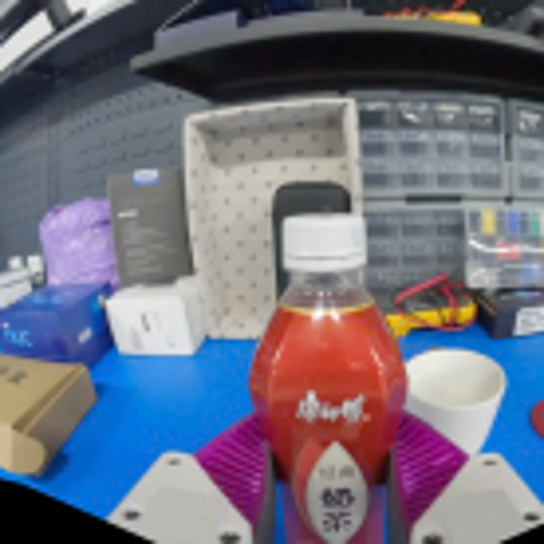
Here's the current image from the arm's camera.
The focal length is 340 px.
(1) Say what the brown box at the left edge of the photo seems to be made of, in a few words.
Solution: Brown cardboard
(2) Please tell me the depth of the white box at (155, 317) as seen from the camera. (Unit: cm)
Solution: 50 cm
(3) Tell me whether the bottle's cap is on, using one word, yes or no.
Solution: Yes
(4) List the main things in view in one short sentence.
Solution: A bottle of reddish drink, a white cup, several boxes, a purple bag, a patterned fabric bin, a yellow device with a red cable and clear-drawer organizers are in view.
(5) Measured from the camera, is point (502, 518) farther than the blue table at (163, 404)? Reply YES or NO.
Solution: NO
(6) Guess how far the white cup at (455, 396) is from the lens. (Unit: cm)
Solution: 27 cm
